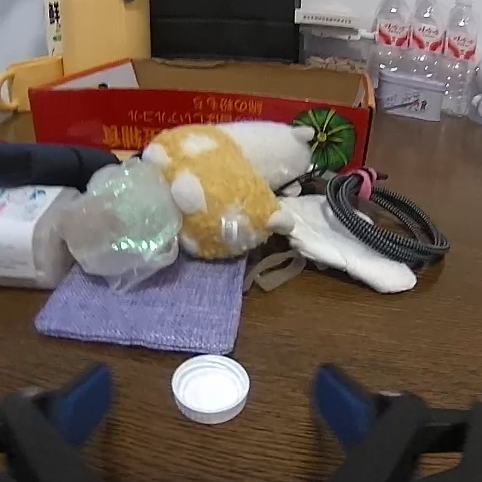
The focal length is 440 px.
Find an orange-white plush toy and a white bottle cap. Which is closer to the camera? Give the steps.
Orange-white plush toy: at (214, 190), depth ≈ 21.9 cm
White bottle cap: at (211, 388), depth ≈ 16.7 cm
Compare the depths: 16.7 < 21.9
Answer: white bottle cap
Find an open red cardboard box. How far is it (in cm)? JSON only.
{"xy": [175, 106], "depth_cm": 35.6}
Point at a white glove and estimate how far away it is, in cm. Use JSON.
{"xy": [343, 243], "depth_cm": 24.4}
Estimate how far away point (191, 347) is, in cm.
18.8
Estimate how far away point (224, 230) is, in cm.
22.2
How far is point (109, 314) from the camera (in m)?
0.206
